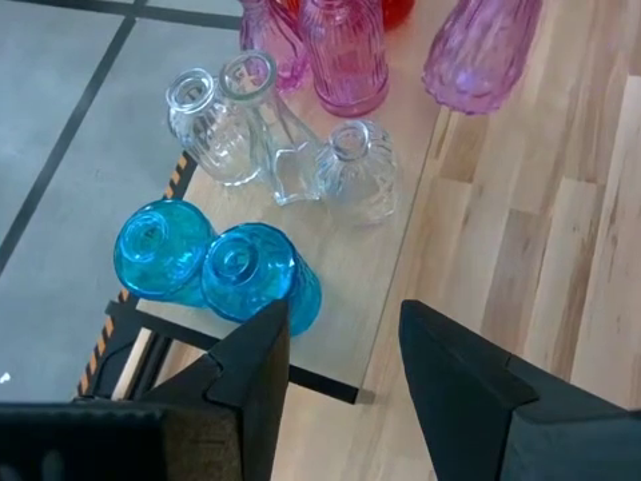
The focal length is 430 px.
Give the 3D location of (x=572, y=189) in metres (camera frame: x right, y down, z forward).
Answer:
(0.271, -0.055, 0.469)

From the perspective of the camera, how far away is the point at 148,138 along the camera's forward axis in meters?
1.702

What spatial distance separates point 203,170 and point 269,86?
15.6 centimetres

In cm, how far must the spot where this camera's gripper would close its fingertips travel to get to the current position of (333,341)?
21.4

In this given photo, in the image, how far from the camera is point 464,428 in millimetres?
74

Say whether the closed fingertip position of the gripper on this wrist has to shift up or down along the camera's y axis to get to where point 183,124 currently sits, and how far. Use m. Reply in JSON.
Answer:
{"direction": "up", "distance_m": 0.101}

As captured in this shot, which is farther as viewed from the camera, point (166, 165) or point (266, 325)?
point (166, 165)

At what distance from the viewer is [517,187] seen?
0.481 meters

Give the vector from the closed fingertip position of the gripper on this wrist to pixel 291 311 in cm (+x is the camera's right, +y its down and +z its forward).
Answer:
(-2.6, 2.6, 16.8)

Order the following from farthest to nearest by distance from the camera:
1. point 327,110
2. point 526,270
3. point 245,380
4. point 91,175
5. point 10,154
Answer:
point 10,154 → point 91,175 → point 526,270 → point 327,110 → point 245,380

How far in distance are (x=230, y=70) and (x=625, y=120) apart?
1.485ft

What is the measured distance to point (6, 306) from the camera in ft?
5.063

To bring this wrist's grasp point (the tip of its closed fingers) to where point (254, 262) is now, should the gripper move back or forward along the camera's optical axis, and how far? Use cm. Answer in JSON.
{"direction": "forward", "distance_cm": 13.7}

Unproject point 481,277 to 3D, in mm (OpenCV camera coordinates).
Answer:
(168, 39, 456)

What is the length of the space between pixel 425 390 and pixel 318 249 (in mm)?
254

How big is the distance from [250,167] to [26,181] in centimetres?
181.8

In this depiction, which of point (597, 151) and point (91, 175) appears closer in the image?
point (597, 151)

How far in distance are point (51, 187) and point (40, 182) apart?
70 mm

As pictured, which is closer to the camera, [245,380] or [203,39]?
[245,380]

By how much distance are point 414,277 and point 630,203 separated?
0.235 m

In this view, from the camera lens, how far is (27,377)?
1429mm

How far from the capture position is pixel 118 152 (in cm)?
170.6

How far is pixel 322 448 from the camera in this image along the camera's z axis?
16.87 inches

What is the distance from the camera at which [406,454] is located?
1.354 ft

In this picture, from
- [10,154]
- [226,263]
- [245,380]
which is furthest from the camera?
[10,154]

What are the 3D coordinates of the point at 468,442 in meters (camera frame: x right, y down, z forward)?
(0.025, 0.034, 0.073)

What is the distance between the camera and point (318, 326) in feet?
1.056
